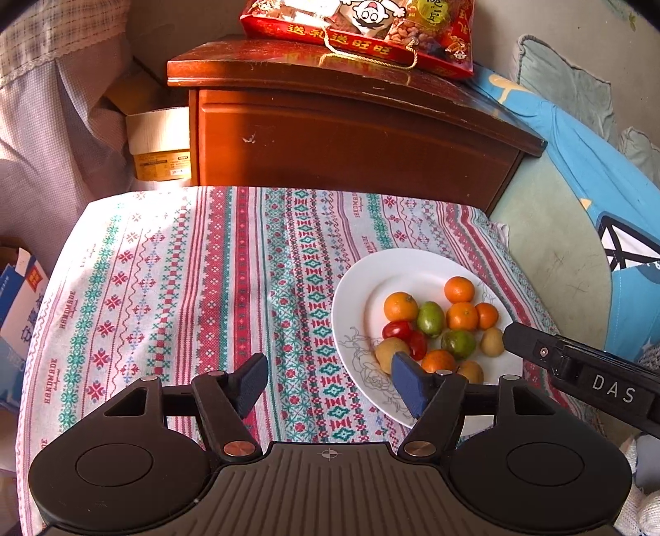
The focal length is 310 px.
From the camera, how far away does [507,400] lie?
0.074m

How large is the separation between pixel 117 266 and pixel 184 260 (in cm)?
7.2

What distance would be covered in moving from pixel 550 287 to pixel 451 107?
0.865 feet

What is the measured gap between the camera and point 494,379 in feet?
0.823

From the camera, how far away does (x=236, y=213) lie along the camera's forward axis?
32.4 cm

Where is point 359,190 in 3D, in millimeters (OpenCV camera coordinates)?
(37, -123, 386)

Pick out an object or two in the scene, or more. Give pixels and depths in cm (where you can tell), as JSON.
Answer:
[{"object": "green pillow", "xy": [578, 83]}, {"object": "patterned cloth", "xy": [185, 288], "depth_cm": 25.4}]

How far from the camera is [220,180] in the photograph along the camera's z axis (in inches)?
13.55

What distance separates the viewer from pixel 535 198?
1.182 feet

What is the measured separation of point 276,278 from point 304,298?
33 mm

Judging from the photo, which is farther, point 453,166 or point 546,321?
point 453,166

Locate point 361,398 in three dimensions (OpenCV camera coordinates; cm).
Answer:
(2.3, 8.8, 22.5)

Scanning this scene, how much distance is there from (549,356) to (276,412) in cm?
17.9

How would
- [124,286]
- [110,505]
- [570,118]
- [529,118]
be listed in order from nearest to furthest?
[110,505], [124,286], [570,118], [529,118]

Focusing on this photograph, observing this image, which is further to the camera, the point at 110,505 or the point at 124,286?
the point at 124,286

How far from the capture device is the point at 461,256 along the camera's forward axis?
365 mm

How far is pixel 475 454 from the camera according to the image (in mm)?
54

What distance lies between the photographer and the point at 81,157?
0.324 meters
